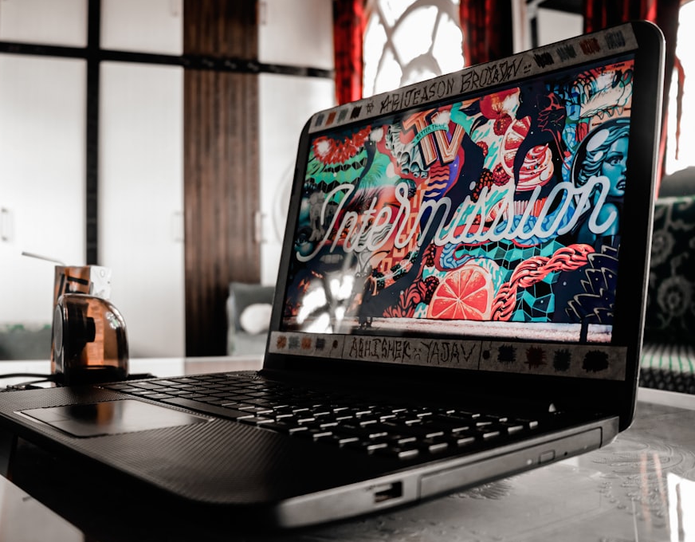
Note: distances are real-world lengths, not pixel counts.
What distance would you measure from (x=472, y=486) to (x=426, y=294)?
26 cm

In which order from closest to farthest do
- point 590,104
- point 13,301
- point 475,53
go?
point 590,104 < point 475,53 < point 13,301

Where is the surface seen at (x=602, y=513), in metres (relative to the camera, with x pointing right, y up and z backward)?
(0.12, -0.12, -0.30)

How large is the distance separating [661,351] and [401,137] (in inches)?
47.4

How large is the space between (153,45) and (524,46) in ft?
7.73

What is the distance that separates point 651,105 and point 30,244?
3931 millimetres

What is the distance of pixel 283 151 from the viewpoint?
168 inches

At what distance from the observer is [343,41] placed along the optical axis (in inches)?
166

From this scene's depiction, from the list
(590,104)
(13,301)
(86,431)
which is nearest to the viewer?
(86,431)

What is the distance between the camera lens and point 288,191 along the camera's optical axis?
4.29 m

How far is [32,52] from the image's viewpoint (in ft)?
12.4

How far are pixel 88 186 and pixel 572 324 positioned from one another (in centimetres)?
389

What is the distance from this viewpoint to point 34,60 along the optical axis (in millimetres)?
3778

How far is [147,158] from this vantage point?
3975 mm

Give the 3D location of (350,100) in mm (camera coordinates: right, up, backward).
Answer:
(17, 1075, -4000)

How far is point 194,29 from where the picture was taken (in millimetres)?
4091

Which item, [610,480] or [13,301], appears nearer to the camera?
[610,480]

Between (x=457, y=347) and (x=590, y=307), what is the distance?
11cm

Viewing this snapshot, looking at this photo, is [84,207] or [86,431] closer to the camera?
[86,431]

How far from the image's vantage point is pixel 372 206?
595 millimetres

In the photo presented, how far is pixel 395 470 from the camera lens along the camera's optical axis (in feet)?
0.82

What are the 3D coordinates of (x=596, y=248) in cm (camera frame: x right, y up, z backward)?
(17, 2, -43)

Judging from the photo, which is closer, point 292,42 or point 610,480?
point 610,480
